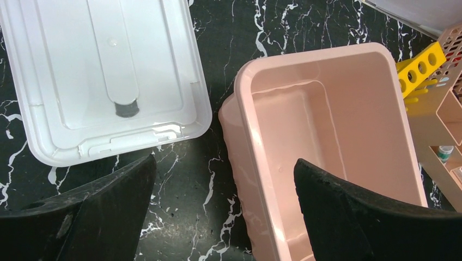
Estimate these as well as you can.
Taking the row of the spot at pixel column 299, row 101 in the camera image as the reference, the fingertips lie below it.
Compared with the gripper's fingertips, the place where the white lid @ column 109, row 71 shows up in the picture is higher.
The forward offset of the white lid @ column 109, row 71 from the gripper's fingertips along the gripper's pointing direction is 17.4 centimetres.
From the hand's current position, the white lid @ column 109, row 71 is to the left.
